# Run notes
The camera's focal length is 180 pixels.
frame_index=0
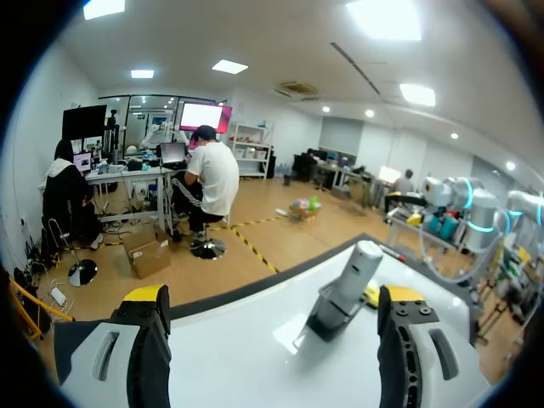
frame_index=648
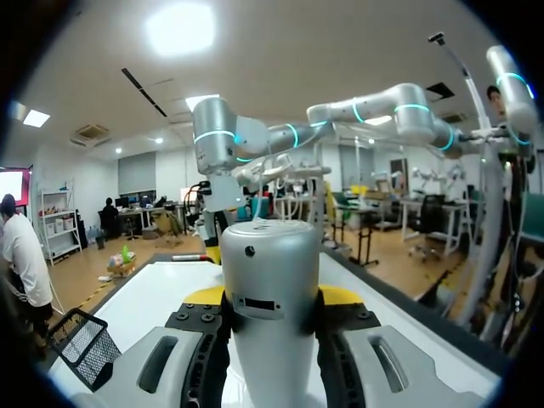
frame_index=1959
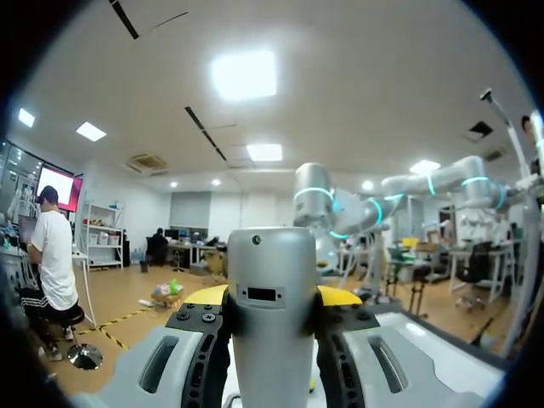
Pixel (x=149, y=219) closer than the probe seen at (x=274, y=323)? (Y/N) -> N.
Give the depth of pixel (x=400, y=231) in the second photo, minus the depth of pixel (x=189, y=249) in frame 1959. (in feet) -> -4.4 feet.
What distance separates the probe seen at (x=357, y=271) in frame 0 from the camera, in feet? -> 0.8 feet.
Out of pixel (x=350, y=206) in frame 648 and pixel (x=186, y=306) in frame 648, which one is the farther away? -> Pixel (x=350, y=206) in frame 648.
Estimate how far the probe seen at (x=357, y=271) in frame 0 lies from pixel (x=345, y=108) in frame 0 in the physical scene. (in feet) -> 16.6 feet.
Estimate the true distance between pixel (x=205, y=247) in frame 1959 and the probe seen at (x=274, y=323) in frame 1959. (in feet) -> 16.0 feet.
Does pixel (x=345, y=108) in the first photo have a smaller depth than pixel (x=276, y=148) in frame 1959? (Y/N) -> N.
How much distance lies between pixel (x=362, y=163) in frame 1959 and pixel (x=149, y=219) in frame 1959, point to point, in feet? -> 19.5 feet.
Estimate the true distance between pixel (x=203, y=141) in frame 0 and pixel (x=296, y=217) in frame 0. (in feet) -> 6.4 feet.
